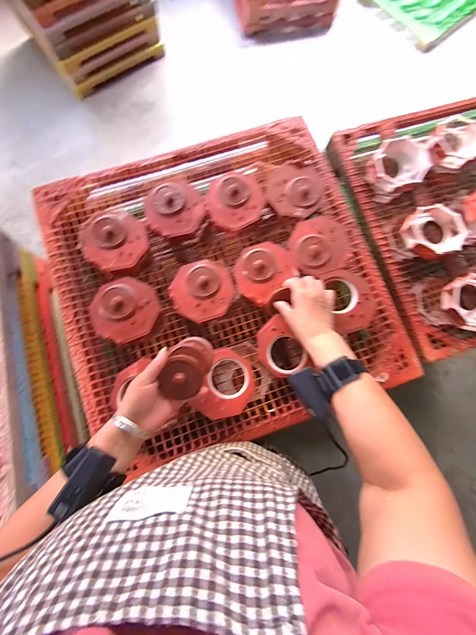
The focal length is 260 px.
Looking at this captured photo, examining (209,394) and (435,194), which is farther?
(435,194)

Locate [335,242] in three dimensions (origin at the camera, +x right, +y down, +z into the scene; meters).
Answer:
(0.191, -0.148, 0.508)

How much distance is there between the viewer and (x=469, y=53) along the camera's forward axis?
166.0cm

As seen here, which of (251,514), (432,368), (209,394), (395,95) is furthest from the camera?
(395,95)

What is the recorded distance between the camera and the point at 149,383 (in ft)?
1.18

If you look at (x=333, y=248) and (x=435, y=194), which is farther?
(x=435, y=194)

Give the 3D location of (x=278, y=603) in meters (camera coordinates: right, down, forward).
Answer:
(0.024, 0.167, 0.152)

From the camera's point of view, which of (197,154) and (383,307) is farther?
(197,154)

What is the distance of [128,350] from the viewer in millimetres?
494

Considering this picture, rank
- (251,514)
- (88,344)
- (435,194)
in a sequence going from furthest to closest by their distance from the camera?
(435,194)
(88,344)
(251,514)

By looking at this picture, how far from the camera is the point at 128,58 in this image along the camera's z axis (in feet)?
4.70

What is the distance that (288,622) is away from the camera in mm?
142

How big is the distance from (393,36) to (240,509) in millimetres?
2651

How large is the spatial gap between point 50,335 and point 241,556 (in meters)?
0.69

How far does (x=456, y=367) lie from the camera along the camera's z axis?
139.2 centimetres

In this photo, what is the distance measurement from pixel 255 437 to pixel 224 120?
1710mm

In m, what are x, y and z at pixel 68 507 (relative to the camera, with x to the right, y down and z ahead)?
(-0.175, 0.196, 0.267)

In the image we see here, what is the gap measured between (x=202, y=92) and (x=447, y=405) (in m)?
2.28

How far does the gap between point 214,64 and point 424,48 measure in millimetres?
1358

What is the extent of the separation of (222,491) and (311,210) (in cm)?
49.5

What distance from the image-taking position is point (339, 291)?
0.52 meters

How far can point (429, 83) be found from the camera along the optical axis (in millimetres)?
1611

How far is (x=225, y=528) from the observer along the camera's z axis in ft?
0.64
